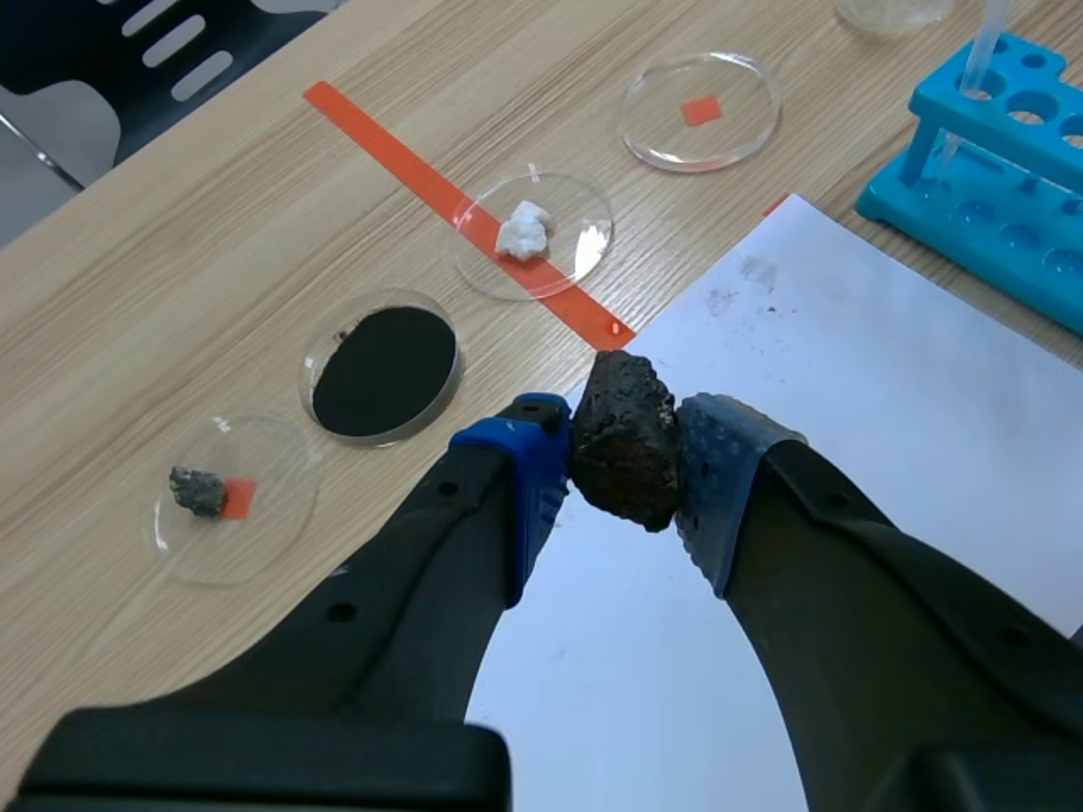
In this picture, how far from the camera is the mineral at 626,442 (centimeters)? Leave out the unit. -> 13.5
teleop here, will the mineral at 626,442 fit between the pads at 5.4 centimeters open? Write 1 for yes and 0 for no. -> 1
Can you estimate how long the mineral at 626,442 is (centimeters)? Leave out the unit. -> 3.8
